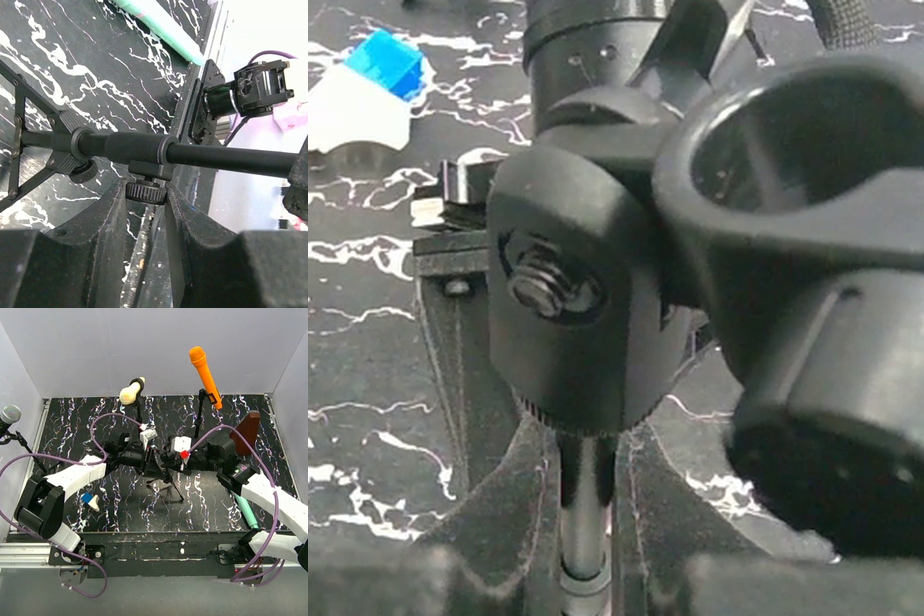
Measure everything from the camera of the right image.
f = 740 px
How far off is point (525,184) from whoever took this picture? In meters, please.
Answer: 0.081
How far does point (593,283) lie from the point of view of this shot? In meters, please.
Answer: 0.081
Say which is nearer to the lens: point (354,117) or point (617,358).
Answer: point (617,358)
